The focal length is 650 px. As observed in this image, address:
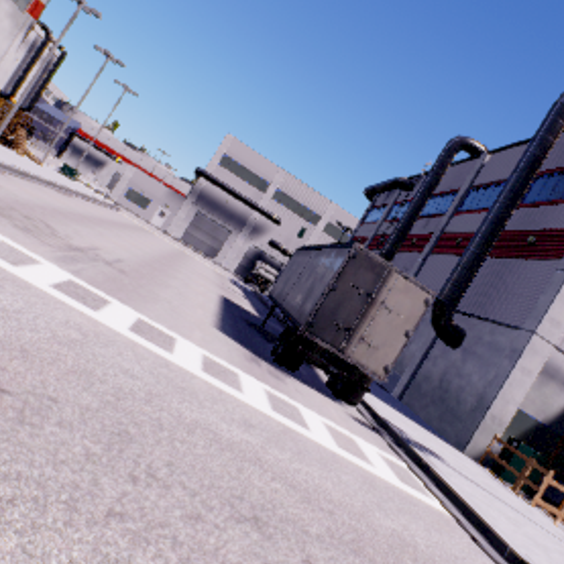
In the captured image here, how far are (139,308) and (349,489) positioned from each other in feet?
22.3

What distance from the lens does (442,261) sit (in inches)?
1384

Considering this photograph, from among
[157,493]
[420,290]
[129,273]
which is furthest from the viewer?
[129,273]

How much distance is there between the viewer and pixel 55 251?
15.2 meters

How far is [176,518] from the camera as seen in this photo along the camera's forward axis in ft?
16.8

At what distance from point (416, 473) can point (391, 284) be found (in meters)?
5.63

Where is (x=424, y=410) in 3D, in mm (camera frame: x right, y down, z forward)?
(6150, 5468, 26977)

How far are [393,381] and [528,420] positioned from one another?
10.0m

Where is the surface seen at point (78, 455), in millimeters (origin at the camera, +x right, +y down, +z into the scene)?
(-1554, 1361, 5266)

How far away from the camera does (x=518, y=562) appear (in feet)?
32.2

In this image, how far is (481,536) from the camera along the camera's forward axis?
10784 mm

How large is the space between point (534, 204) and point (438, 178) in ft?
41.8

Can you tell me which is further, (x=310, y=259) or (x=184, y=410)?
(x=310, y=259)

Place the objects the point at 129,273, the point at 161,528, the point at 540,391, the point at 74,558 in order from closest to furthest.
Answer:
the point at 74,558
the point at 161,528
the point at 129,273
the point at 540,391

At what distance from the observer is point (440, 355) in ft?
93.7

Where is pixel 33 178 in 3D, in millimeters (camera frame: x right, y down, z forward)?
(-12054, -5085, 34023)

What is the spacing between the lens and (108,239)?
26572 mm

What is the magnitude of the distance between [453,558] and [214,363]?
5.99 meters

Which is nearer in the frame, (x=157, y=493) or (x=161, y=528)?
(x=161, y=528)

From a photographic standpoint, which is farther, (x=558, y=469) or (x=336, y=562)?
(x=558, y=469)

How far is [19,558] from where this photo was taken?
3586 mm

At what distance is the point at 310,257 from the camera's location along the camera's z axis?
81.5ft

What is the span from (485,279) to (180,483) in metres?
25.0
